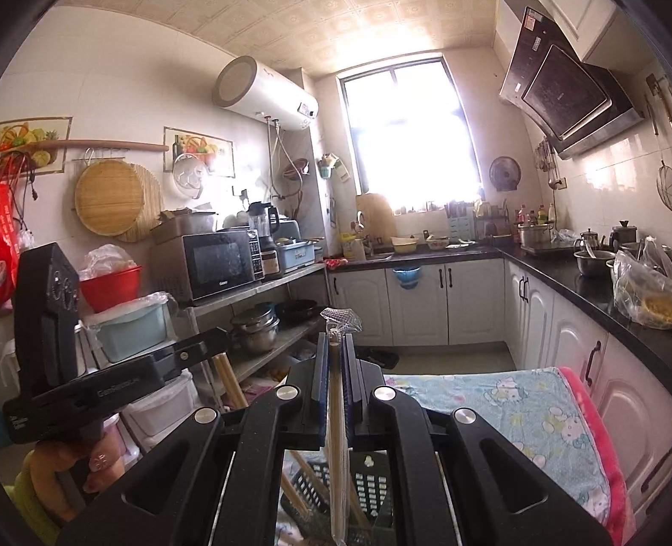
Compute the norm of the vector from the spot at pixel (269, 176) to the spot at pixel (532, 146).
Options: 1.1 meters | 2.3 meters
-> 2.3 meters
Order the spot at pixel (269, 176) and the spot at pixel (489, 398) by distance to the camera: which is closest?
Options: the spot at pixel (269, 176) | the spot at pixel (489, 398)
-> the spot at pixel (489, 398)
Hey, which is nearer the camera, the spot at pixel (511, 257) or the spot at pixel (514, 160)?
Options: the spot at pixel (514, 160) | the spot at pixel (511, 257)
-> the spot at pixel (511, 257)
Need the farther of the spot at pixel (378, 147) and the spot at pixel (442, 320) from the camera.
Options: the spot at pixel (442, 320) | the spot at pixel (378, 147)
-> the spot at pixel (378, 147)
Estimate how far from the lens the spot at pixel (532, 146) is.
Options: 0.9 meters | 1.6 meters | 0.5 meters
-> 1.6 meters
